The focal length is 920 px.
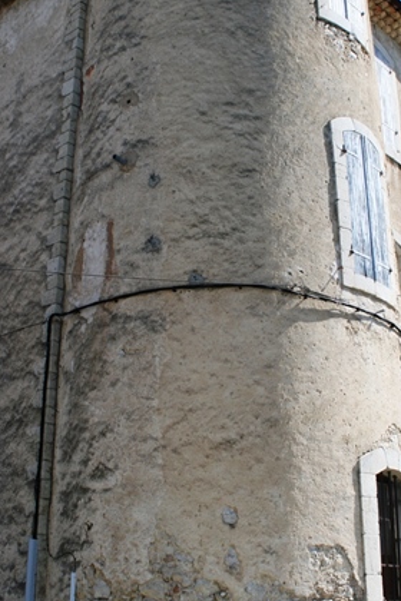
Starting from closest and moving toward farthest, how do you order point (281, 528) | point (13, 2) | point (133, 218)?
point (281, 528) < point (133, 218) < point (13, 2)

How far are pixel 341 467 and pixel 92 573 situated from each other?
8.71 feet

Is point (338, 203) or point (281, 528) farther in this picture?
point (338, 203)

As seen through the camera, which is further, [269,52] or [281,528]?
[269,52]

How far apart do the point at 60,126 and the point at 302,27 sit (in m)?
3.29

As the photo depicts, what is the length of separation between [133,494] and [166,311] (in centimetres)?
189

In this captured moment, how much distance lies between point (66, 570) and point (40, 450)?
1408mm

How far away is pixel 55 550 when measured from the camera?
9523 millimetres

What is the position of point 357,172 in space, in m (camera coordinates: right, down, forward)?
(1.84, -1.51, 10.83)

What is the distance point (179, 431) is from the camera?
898 cm

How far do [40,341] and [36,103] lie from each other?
11.8ft

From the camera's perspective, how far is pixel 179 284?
9595 millimetres

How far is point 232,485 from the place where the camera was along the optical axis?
8725mm

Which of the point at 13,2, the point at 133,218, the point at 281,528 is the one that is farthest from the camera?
the point at 13,2

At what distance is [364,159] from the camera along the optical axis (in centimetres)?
1102

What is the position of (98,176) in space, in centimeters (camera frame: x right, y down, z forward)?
(-120, -145, 1085)

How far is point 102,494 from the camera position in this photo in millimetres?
9201

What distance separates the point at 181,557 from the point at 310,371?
2245mm

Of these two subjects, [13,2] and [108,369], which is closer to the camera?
[108,369]

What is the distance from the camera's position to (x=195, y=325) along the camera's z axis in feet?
30.8

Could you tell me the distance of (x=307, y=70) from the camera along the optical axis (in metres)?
10.8

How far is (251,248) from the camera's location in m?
9.71

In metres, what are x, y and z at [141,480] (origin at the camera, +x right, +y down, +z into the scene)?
(-0.58, 1.74, 8.95)
